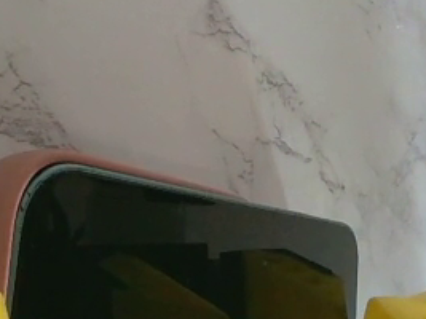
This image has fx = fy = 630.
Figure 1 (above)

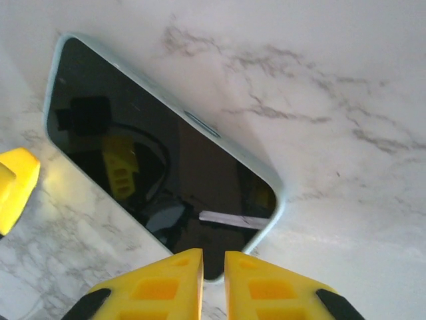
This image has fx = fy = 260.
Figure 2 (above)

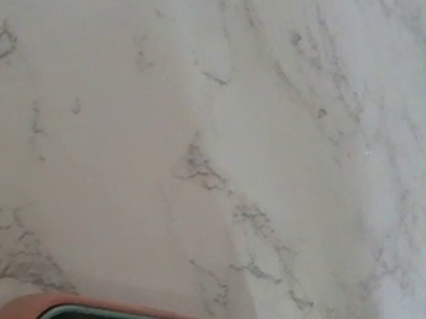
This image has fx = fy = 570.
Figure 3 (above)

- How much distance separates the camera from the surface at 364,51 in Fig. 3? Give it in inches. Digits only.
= 16.8
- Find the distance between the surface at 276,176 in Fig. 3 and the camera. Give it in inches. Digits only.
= 10.1
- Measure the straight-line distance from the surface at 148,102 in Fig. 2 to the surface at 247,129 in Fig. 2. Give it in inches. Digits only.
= 2.0
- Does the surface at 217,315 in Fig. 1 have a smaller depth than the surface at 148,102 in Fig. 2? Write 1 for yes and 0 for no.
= 0
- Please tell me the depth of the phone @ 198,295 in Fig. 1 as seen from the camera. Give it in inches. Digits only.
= 5.6
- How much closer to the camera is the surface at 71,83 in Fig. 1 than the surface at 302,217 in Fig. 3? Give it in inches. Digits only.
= 5.9
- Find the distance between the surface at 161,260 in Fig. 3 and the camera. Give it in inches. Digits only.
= 6.7
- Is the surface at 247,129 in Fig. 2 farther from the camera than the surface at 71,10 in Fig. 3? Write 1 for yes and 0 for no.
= 0
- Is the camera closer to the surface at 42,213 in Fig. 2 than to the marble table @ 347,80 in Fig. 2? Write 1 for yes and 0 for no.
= 0
